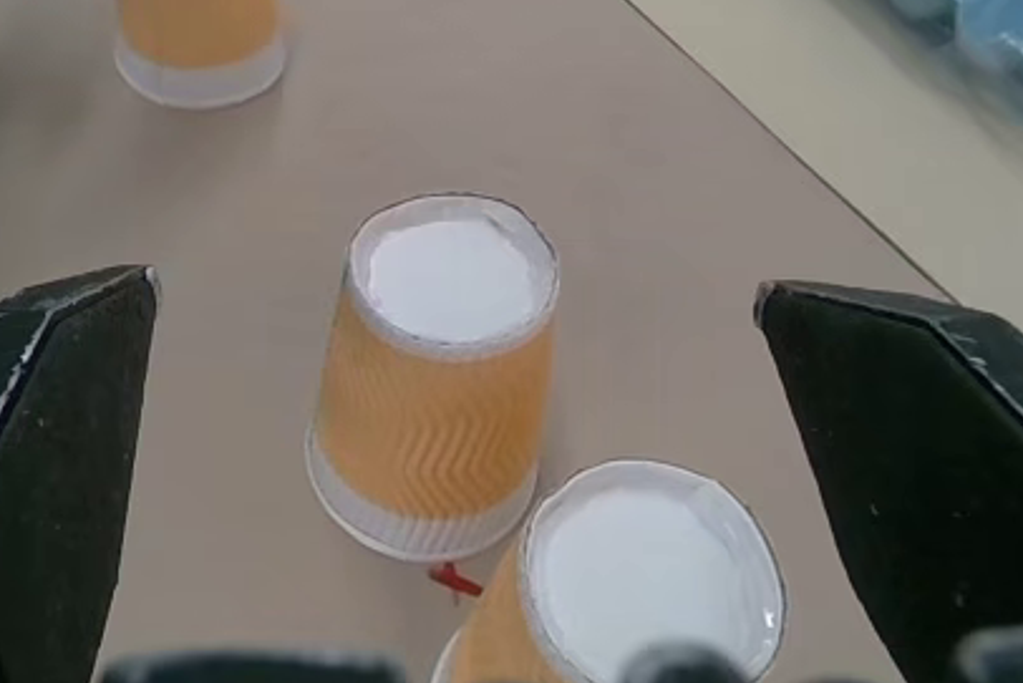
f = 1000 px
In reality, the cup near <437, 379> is 5.8 centimetres wide.
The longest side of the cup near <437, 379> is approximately 10.2 centimetres.
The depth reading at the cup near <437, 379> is 24.1 centimetres.
